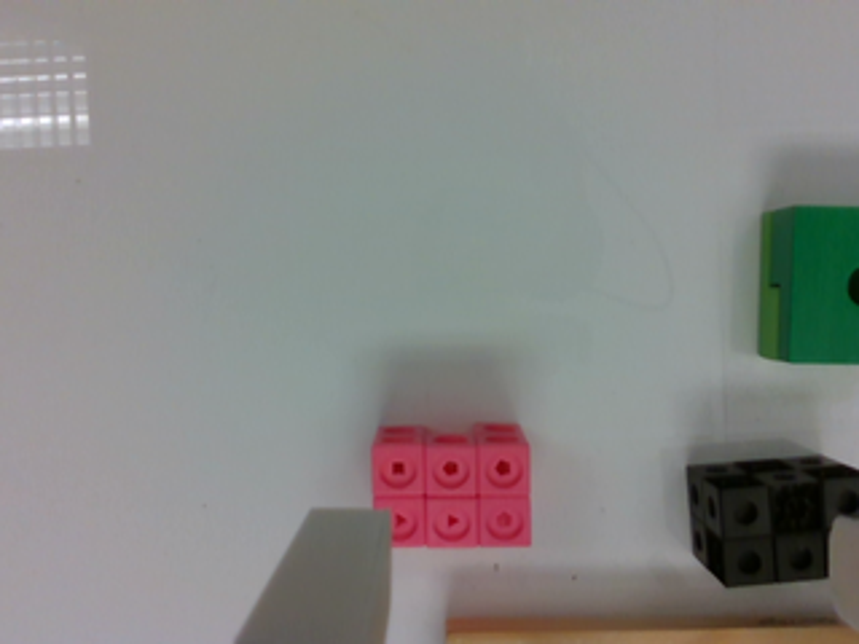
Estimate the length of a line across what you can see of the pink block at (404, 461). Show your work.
Physical size ≈ 1.8 cm
Endpoints: (374, 461), (422, 461)
Size in pixels = 422 − 374 = 48 px
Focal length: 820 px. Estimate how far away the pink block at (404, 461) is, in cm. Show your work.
Depth = focal length × physical size / size in pixels = 820 × 1.8 / 48 = 30.8 cm
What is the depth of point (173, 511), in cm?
34.2
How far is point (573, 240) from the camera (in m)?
0.34
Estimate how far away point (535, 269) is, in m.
0.34
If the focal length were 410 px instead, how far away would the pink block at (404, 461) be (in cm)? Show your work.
Depth = focal length × physical size / size in pixels = 410 × 1.8 / 48 = 15.4 cm
